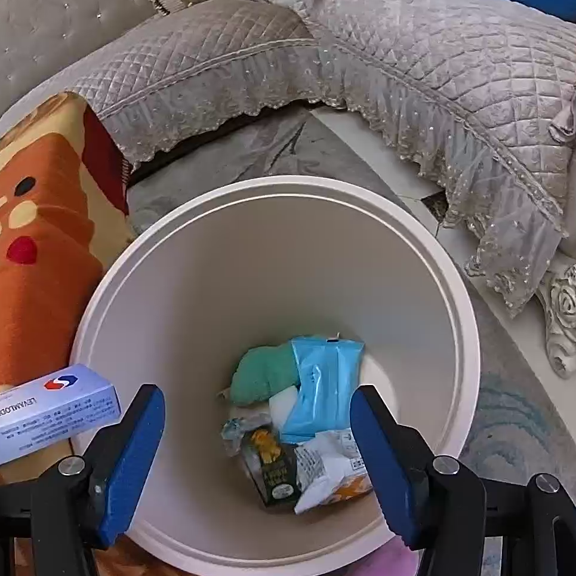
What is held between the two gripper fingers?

Nothing is held between the fingers, which are open and apart.

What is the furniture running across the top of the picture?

It is a quilted, greyish sofa with a lacy, frilled edge.

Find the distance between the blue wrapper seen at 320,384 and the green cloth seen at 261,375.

7.0 cm.

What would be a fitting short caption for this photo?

Looking down into a household bin

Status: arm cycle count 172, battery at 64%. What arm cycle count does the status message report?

The arm cycle count is 172.

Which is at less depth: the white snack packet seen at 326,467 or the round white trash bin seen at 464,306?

The round white trash bin.

